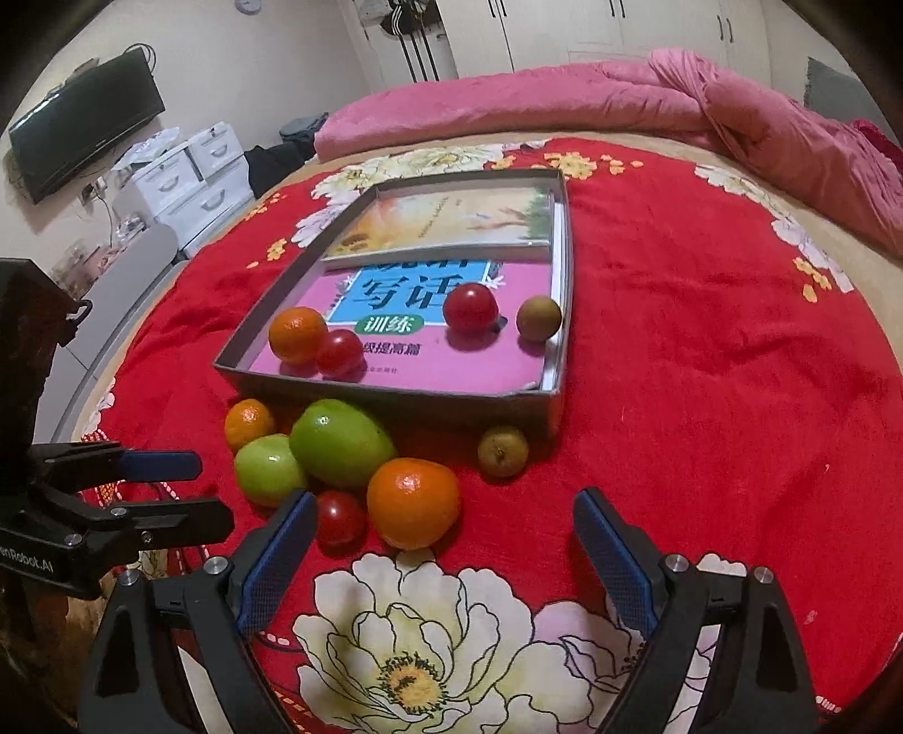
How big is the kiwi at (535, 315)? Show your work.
Physical size ~ 2.4 cm
Edge pixels: (522, 303), (554, 334)
Size in pixels = sqrt((554 - 522)**2 + (334 - 303)**2) = 45 px
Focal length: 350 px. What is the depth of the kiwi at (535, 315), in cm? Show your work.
Depth = focal length * physical size / size in pixels = 350 * 2.4 / 45 = 18.7 cm
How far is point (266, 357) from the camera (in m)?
0.238
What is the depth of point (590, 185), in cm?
30.1
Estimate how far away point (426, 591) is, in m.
0.130
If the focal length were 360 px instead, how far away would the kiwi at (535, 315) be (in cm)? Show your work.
Depth = focal length * physical size / size in pixels = 360 * 2.4 / 45 = 19.2 cm
